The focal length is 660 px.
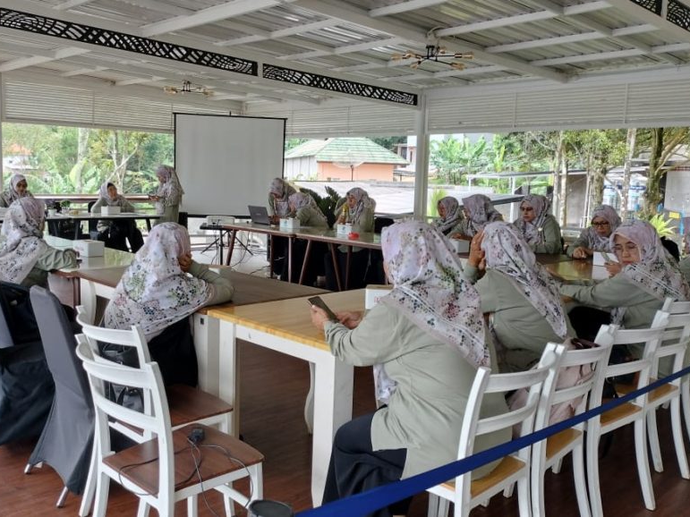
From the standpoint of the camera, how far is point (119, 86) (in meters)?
10.4

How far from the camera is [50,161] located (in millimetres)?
13017

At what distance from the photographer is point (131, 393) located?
2502 mm

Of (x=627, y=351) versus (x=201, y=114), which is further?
(x=201, y=114)

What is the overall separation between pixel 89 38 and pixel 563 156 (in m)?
6.44

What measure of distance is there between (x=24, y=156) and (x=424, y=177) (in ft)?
26.4

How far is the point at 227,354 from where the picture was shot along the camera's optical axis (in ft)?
8.68

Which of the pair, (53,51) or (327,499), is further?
(53,51)

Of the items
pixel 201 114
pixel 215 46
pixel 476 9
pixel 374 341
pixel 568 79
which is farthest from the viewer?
pixel 201 114

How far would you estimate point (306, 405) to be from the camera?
3245 millimetres

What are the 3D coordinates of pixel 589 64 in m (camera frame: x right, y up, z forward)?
(2.74, 2.18, 7.56)

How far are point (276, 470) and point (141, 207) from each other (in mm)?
7344

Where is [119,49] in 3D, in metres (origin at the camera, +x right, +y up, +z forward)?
(-1.99, 1.85, 5.77)

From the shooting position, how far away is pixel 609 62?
7.40 meters

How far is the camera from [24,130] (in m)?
12.8

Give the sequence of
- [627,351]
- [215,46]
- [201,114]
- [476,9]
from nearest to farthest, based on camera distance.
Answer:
[627,351] → [476,9] → [215,46] → [201,114]

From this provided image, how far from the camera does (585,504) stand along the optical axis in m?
2.44

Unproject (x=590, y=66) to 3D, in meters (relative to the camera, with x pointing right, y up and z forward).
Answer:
(2.79, 2.18, 7.66)

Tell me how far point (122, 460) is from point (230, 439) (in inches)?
13.5

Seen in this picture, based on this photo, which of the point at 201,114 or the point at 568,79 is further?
the point at 201,114

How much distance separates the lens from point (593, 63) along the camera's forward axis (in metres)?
7.46

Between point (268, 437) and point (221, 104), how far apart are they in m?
9.81

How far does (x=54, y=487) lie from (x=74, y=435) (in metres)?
0.28
